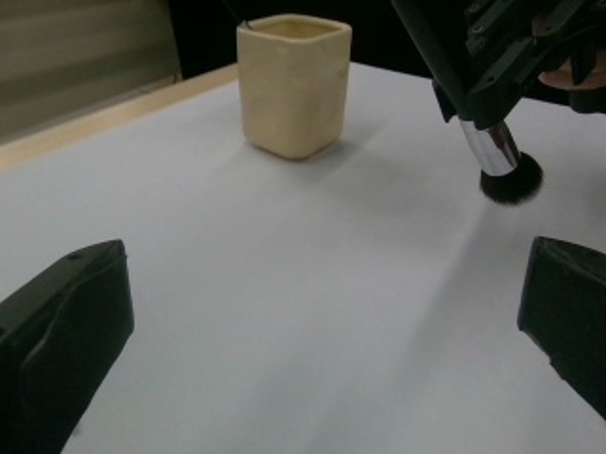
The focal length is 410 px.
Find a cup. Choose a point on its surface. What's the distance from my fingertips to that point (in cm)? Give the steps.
Where the fingertips would meet: at (319, 254), depth ≈ 11.4 cm
Cup: at (294, 46), depth ≈ 31.8 cm
Ahead = object depth − fingertip depth = 31.8 − 11.4 = 20.4 cm
Right of the fingertips ≈ -0.2 cm
Down from the fingertips ≈ -14.8 cm
Straight-line distance = √(ahead² + right² + down²) = √(20.4² + (-0.2)² + (-14.8)²) = 25.2 cm
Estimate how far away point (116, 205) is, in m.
0.328
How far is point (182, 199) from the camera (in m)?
0.335
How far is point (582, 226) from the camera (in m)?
0.315
